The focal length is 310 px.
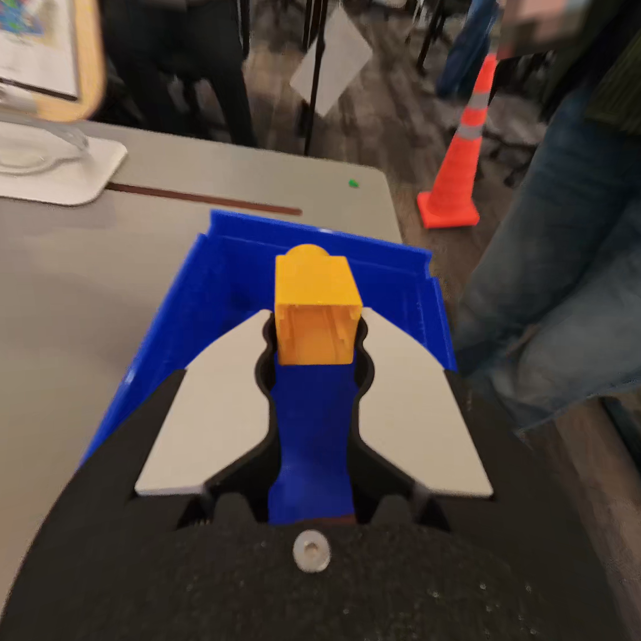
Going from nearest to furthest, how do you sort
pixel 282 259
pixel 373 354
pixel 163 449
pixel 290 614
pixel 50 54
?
pixel 290 614 → pixel 163 449 → pixel 373 354 → pixel 282 259 → pixel 50 54

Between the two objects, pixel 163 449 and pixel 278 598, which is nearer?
pixel 278 598

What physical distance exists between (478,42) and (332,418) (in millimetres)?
3928

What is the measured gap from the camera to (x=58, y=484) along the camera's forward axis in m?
0.225

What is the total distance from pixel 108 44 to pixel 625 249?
180.2 centimetres

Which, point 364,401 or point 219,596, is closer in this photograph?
point 219,596

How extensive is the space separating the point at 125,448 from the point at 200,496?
2.2cm

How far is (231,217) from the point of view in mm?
288

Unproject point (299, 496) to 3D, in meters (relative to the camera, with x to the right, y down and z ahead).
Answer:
(-0.017, 0.145, 0.246)

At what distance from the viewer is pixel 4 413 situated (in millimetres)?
247

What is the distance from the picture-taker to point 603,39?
39.7cm

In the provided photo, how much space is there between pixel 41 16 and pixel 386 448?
0.453m

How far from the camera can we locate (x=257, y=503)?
0.232 m

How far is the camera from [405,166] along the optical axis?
219.1cm

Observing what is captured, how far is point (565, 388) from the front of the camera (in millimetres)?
532

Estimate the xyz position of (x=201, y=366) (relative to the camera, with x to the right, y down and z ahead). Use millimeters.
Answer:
(-36, 14, 93)

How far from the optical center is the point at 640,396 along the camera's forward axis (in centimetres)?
130.7

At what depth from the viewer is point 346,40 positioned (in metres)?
1.860

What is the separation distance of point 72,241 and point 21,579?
0.429 meters

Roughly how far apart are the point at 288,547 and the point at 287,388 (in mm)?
258

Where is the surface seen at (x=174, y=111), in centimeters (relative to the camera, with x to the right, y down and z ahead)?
(-67.1, -95.0, 146.4)

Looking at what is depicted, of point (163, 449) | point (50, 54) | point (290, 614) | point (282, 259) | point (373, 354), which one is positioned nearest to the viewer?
point (290, 614)
